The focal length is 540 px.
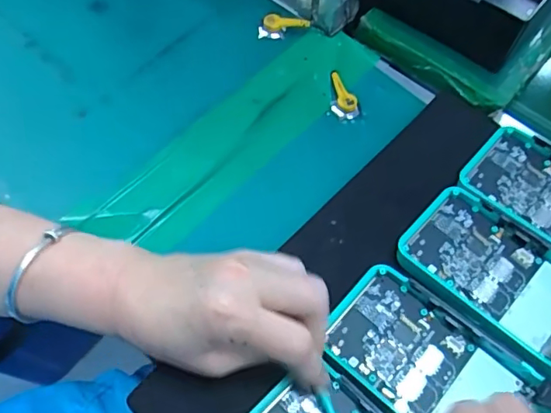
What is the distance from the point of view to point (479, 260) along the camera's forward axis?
1.229 ft

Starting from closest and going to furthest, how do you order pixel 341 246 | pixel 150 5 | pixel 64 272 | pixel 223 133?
1. pixel 64 272
2. pixel 341 246
3. pixel 223 133
4. pixel 150 5

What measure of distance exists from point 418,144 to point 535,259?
0.125 m

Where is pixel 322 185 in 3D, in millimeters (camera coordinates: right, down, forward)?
(38, -17, 431)

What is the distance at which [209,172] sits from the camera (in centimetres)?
41.7

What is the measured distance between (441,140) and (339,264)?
0.140 metres

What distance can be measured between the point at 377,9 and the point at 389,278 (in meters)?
0.255

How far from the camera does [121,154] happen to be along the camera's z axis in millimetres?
423

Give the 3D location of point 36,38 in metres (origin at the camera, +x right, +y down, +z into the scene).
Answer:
(-0.213, -0.149, 0.477)

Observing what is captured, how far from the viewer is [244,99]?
1.477 feet

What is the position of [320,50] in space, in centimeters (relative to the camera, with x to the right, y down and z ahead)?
(4.1, -13.9, 48.0)

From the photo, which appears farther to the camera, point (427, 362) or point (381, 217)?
point (381, 217)

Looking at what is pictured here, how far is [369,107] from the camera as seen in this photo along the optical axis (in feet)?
1.505

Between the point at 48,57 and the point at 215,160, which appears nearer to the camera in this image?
the point at 215,160

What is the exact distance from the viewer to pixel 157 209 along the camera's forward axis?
15.91 inches

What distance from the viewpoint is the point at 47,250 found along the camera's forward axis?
31.7 cm

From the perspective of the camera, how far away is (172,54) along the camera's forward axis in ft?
1.549

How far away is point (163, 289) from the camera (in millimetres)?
294

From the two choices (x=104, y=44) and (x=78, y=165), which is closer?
(x=78, y=165)

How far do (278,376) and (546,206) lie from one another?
0.765ft

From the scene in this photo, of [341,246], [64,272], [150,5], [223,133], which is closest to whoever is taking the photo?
[64,272]

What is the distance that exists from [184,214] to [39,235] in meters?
0.112

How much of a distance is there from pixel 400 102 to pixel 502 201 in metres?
0.121
